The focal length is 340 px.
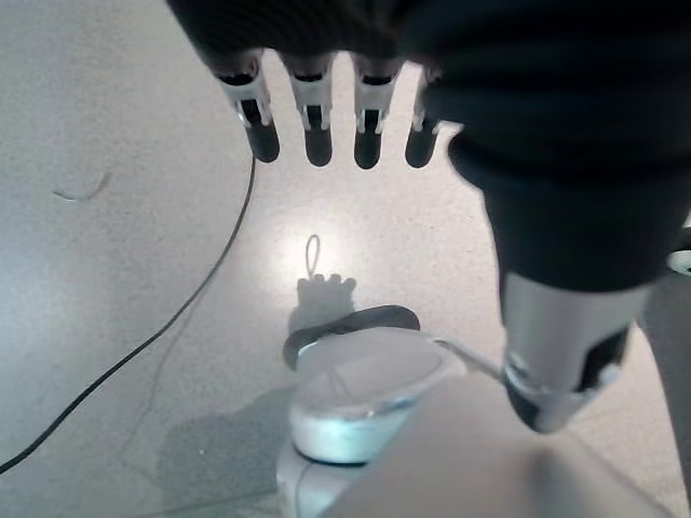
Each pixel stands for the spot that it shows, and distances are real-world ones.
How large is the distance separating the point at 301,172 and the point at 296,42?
45.0 cm

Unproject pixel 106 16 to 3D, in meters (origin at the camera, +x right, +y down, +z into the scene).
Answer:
(-0.386, -0.412, 0.524)

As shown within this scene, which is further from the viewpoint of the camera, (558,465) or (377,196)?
(377,196)

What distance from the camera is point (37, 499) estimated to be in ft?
1.368

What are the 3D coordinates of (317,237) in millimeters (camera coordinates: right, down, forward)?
(-52, -61, 498)

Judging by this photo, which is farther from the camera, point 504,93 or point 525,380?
point 525,380

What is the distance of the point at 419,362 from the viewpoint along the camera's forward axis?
215 mm

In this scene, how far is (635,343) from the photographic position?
1.714 ft

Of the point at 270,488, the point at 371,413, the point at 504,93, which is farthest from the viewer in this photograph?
the point at 270,488

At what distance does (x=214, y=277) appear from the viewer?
47.5 cm

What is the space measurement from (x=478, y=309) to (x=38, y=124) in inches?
27.56

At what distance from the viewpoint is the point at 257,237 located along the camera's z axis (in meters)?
0.490

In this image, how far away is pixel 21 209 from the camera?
0.467 metres

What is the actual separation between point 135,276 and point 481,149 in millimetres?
515

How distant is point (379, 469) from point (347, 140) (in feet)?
1.634

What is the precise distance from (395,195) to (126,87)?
43.6 cm

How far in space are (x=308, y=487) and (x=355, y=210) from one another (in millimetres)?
411

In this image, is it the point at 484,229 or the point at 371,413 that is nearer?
the point at 371,413

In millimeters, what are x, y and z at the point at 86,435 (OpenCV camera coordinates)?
(-342, 202, 435)

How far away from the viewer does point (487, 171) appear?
2.51 inches

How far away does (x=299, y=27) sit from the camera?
0.077 metres

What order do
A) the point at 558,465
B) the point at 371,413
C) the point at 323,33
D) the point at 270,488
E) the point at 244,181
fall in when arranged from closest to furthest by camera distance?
the point at 323,33 < the point at 558,465 < the point at 371,413 < the point at 270,488 < the point at 244,181

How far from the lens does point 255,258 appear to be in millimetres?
485
